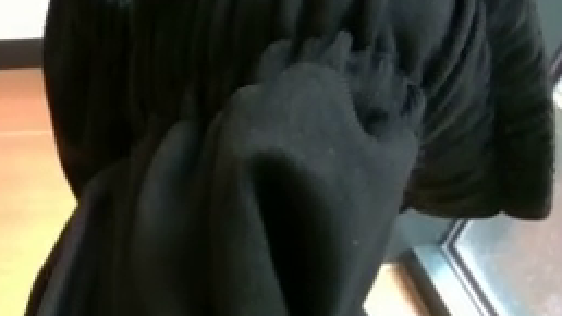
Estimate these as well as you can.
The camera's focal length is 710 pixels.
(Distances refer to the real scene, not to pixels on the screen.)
1. How far would I have to move to get from pixel x=35, y=245 to pixel x=16, y=223 in a straight line? No need to be exact.
7 cm
2. Quick one: depth of pixel x=480, y=295? No need to be exact.
148 cm
3. If I'm looking through this camera, how far away is pixel x=35, y=245? No need to be exact.
135 cm
4. What's the distance from my viewpoint to pixel x=9, y=256? No need to be exact.
132 cm
5. Range to pixel x=16, y=223? No need to be exact.
138 cm
6. Give an estimate of the distance between pixel x=480, y=295 and pixel x=9, y=256. No need to be exact.
94 cm
